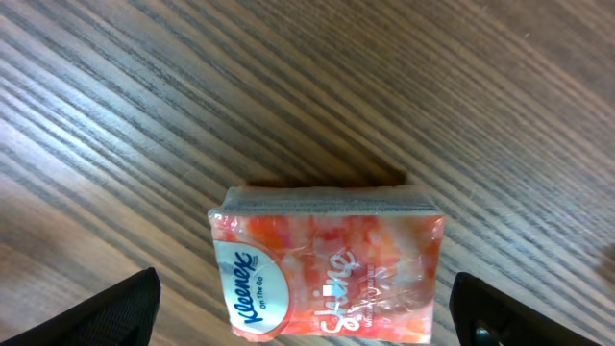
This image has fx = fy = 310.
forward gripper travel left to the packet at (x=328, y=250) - 8 millimetres
